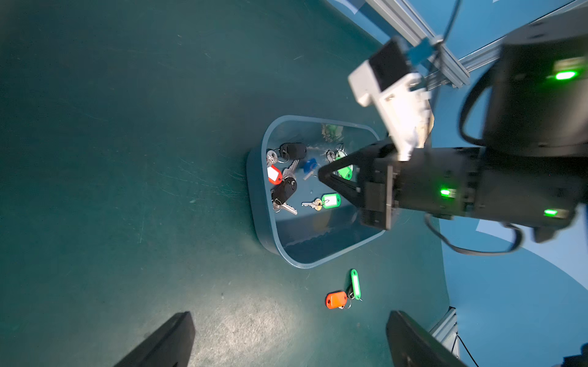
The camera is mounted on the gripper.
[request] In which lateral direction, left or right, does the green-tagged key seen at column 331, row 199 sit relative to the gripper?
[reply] right
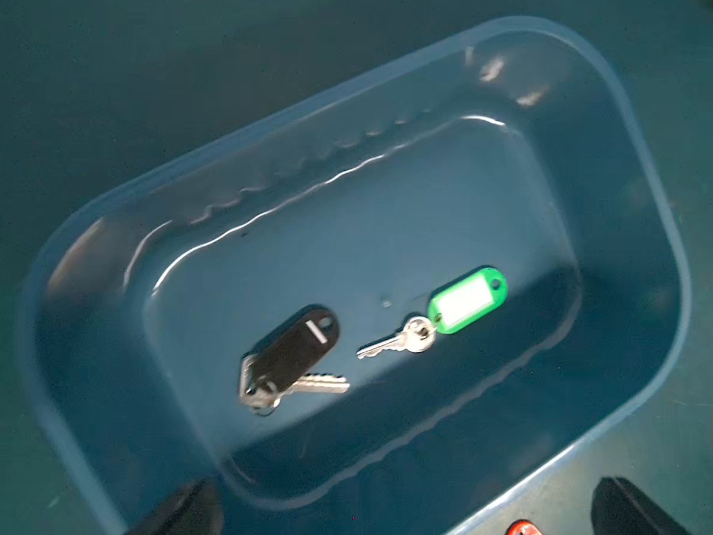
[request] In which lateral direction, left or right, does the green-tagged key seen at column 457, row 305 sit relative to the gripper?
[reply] right
